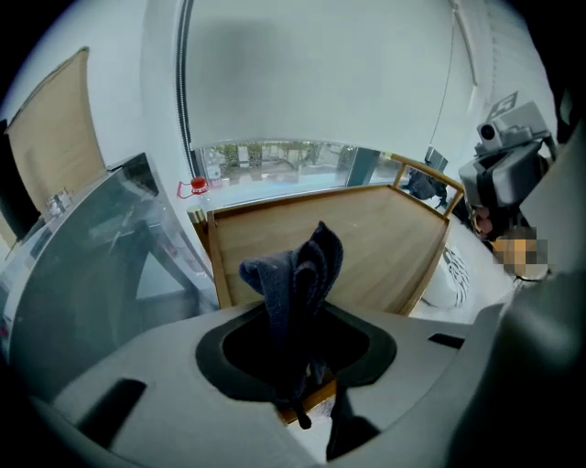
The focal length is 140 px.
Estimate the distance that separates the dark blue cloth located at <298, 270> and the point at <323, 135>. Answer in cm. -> About 54.9 centimetres.
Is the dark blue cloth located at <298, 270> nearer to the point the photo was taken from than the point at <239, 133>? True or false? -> True.
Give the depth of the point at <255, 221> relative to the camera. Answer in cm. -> About 24.6 centimetres.
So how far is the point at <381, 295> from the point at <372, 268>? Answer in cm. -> About 4.6 centimetres.
